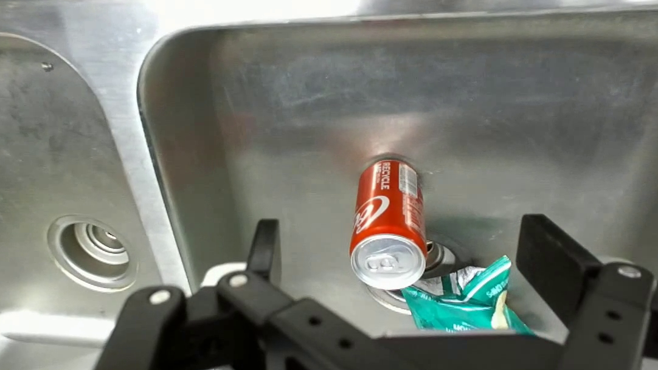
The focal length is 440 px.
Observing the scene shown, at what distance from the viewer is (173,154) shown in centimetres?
29.5

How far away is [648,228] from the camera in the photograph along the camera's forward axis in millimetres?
354

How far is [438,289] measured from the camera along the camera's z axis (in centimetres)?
43.9

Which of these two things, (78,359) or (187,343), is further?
(78,359)

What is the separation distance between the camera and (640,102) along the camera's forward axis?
33.5 centimetres

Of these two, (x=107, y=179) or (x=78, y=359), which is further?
(x=78, y=359)

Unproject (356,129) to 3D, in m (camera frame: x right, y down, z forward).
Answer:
(0.024, -0.048, 0.383)

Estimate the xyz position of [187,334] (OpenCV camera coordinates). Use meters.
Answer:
(-0.033, 0.035, 0.103)

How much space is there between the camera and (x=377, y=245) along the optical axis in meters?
0.32

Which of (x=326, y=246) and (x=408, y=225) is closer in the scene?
(x=408, y=225)

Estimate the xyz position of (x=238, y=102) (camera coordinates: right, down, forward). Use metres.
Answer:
(-0.076, -0.069, 0.369)

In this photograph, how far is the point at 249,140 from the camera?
39.1cm

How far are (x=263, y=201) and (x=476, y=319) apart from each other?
22.4 cm

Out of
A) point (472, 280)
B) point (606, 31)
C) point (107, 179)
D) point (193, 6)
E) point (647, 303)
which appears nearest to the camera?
point (647, 303)

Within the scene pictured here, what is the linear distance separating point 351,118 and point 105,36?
20.1 cm

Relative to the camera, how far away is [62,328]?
560 millimetres

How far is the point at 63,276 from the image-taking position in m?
0.55

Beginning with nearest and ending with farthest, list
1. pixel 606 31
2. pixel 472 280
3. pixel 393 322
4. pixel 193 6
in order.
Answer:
pixel 193 6 < pixel 606 31 < pixel 472 280 < pixel 393 322

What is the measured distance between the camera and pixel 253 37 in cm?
34.1

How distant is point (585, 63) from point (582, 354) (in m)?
0.31

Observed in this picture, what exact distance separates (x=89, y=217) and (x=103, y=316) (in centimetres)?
15.0

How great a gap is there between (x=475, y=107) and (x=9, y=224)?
52.3 cm

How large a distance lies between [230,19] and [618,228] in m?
0.36
